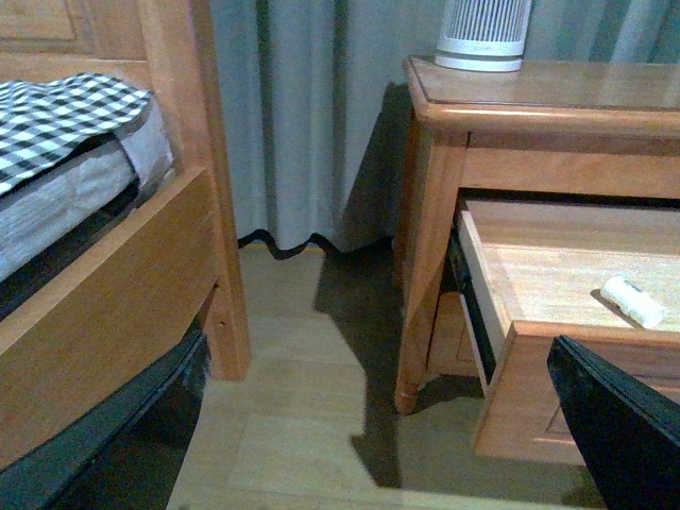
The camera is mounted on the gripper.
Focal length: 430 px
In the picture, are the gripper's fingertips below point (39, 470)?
no
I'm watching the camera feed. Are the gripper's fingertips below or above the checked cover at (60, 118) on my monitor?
below
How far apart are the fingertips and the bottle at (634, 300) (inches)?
11.9
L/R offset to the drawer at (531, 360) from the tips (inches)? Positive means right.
4.3
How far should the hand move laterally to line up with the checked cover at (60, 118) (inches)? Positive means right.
-10.0
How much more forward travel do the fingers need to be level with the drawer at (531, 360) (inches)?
4.6
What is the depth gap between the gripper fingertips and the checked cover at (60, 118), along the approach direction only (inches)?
12.0
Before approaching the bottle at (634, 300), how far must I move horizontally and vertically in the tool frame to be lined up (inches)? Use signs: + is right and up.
(8.4, -4.5)
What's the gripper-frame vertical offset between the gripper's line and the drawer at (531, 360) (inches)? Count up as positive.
-4.4
